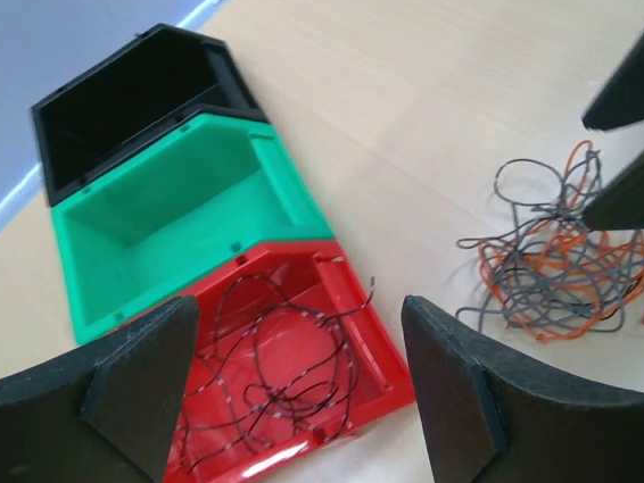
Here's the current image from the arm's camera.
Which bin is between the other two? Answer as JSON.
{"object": "green bin", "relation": "between", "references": ["black bin", "red bin"]}
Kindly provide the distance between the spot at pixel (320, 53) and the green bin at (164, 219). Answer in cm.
21.2 centimetres
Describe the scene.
Three open bins, black, green and red, stand in a row on a pale tabletop, with some dark wires in the red one. A tangle of grey and orange wires lies on the table to the right. Dark gripper fingers reach in from the edges of the view.
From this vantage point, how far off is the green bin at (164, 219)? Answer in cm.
38.9 centimetres
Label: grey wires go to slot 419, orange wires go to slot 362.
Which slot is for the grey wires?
The grey wires go to slot 419.
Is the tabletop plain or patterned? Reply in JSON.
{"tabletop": "plain"}
